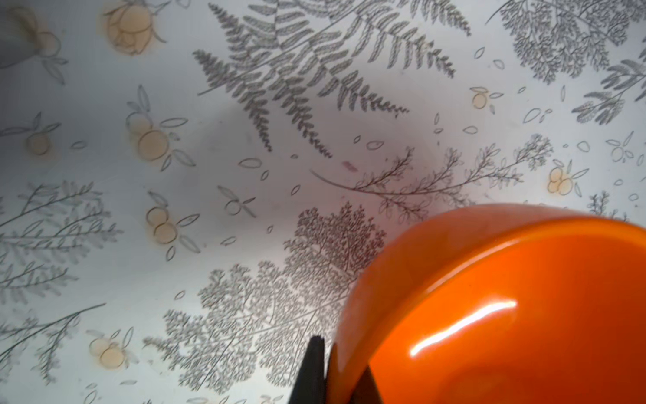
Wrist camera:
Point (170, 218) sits 136 mm from the camera.
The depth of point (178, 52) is 122 mm.
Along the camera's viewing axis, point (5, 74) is 115 mm out.
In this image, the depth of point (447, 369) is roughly 128 mm.
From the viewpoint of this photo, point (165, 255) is 139 mm away.
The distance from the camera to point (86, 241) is 132 mm.
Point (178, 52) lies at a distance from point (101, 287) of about 104 mm.
